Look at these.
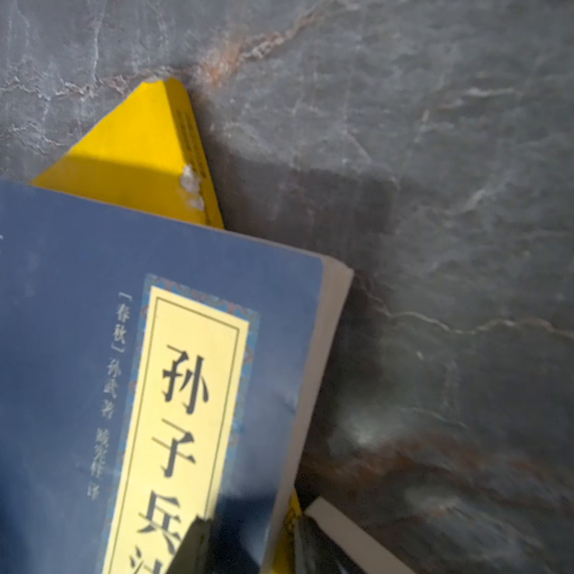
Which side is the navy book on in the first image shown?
Left
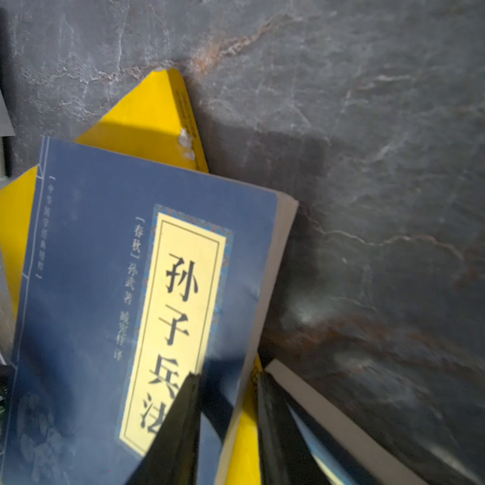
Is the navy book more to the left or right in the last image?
Left
